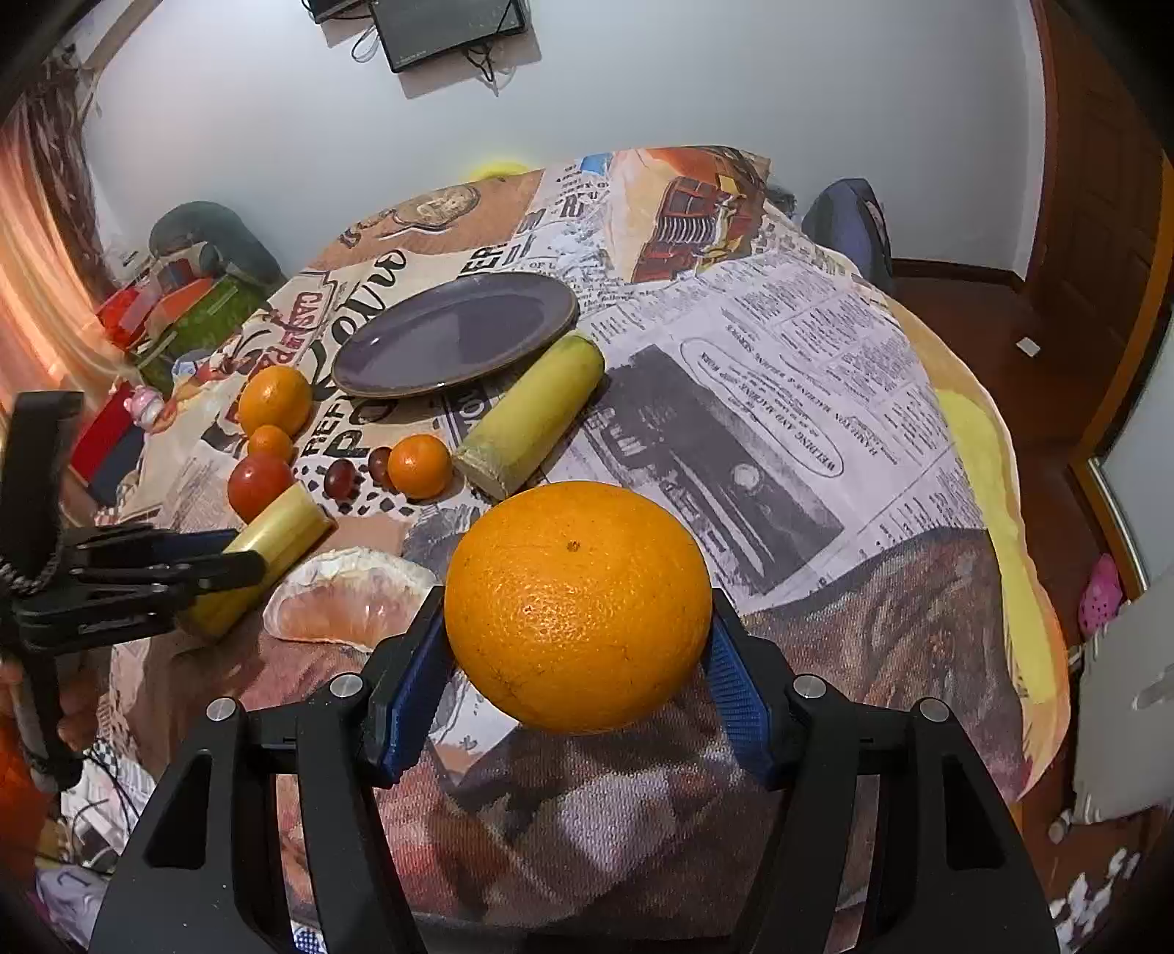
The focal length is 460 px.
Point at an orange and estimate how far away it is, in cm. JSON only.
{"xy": [579, 605], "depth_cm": 8.1}
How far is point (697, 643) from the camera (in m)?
0.09
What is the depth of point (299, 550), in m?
0.21
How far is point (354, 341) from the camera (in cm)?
33.7
